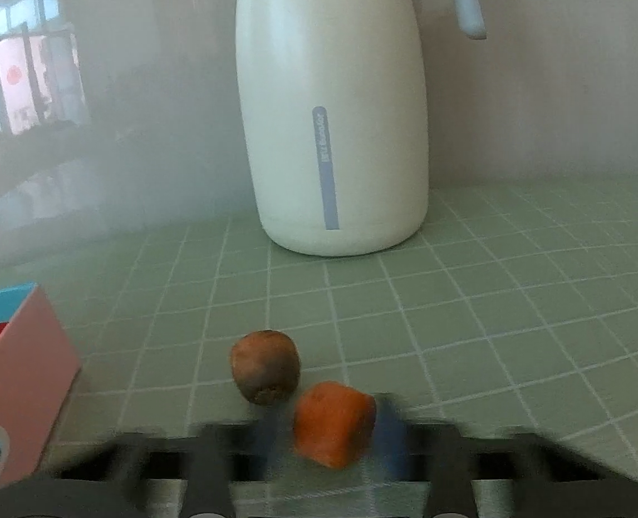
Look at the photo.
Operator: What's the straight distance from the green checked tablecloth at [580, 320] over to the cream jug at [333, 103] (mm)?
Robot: 187
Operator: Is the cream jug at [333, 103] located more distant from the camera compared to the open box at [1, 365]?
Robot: yes
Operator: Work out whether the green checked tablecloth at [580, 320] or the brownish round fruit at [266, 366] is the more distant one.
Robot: green checked tablecloth
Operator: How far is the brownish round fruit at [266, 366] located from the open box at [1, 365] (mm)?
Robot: 124
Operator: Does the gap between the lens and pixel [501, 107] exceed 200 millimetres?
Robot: yes
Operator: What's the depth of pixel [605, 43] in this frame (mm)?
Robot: 318
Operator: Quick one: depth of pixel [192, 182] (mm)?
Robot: 375
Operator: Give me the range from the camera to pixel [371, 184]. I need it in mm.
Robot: 259
